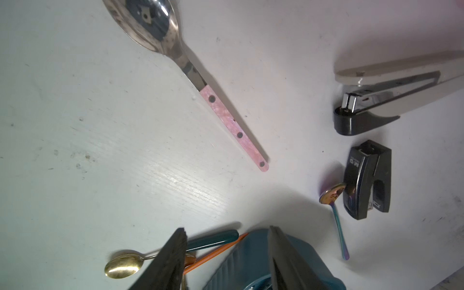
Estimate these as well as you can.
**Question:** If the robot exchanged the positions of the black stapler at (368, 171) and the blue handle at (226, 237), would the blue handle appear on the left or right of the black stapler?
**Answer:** right

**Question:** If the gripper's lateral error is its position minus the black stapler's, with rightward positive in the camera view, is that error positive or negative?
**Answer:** negative

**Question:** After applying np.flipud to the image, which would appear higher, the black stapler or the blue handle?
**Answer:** the blue handle

